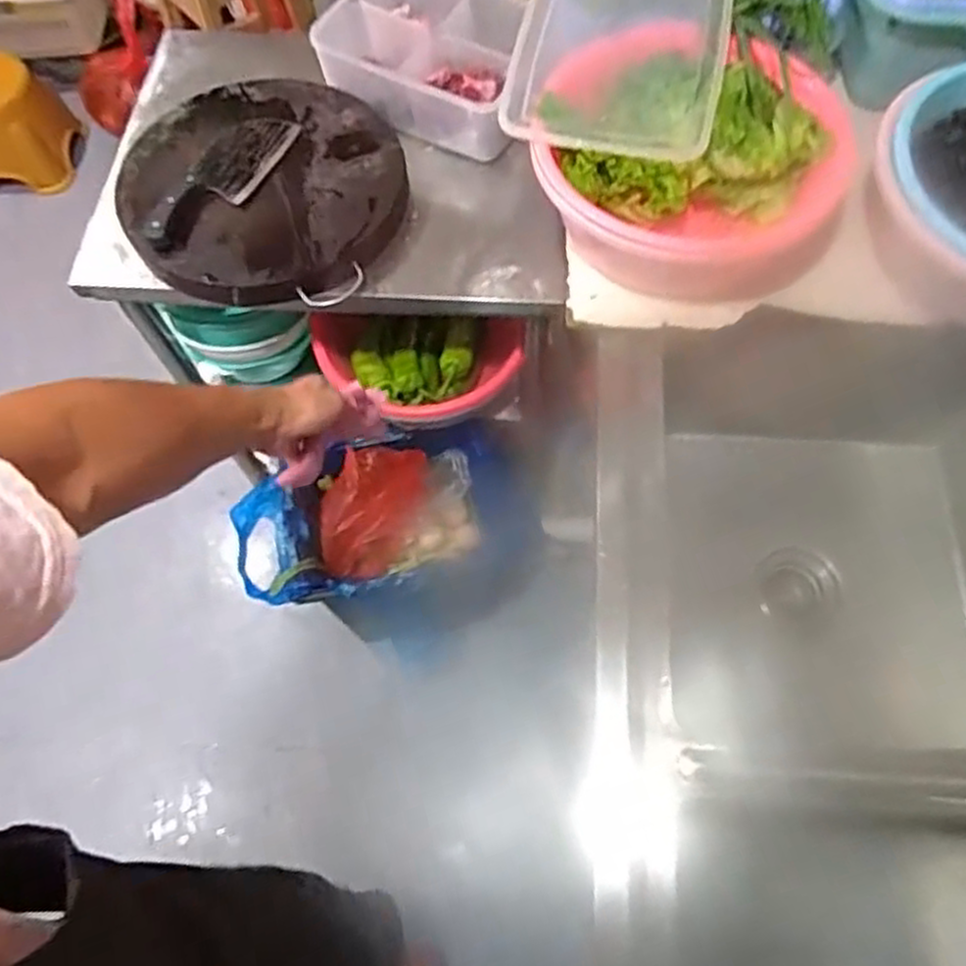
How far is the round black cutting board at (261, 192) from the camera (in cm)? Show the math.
Edges: (115, 192), (409, 192)
Real size ≈ 37.2 cm
Size in the image = 409 - 115 = 294 px
Focal length ≈ 760 px
Depth = focal length * real size / size in the image = 760 * 37.2 / 294 = 96.2 cm
